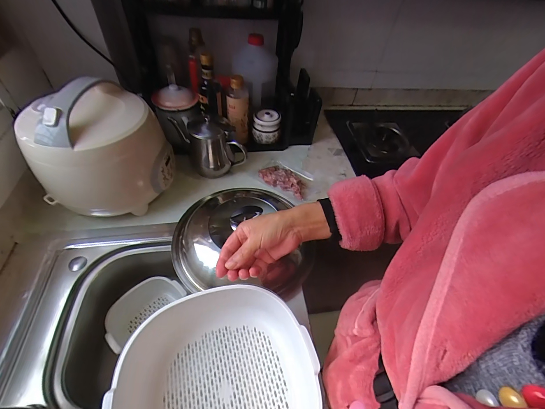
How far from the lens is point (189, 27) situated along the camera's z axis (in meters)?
0.70

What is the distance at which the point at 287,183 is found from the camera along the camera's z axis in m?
0.69

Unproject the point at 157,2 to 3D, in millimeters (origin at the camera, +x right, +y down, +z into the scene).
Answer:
(-266, -468, 609)

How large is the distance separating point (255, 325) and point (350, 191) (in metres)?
0.28

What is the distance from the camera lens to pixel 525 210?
0.14 meters

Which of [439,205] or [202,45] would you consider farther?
[202,45]

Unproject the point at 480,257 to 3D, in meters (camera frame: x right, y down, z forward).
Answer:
(0.122, 0.031, 0.153)

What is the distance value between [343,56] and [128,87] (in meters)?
0.67

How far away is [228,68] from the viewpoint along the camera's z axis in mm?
839

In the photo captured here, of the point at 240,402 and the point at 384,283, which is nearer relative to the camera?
the point at 384,283

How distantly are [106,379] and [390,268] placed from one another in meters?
0.57

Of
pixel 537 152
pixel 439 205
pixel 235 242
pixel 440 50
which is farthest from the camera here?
pixel 440 50

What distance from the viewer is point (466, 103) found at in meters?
1.09

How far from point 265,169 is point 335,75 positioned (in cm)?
48.3

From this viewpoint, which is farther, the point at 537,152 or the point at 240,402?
the point at 240,402

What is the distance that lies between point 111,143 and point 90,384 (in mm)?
444

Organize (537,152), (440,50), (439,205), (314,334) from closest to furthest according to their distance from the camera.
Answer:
1. (537,152)
2. (439,205)
3. (440,50)
4. (314,334)

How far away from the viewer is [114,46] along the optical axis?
79.0 cm

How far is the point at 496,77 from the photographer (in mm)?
1055

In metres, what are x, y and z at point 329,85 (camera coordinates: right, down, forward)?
(0.207, -0.432, 0.955)

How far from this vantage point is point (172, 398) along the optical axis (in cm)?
39.5

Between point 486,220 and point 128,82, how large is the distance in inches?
32.10

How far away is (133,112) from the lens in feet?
1.73
